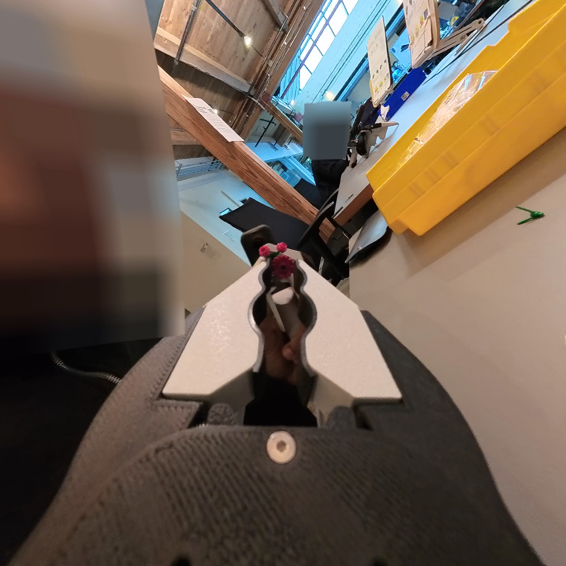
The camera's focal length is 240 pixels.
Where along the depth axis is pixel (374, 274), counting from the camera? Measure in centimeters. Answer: 40.4cm
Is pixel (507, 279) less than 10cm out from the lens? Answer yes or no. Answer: no
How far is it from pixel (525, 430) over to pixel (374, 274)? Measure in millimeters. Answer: 289mm
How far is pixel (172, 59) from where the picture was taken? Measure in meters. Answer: 3.102m
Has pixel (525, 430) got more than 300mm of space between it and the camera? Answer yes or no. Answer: no
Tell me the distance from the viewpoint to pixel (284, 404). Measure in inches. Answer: 11.2in
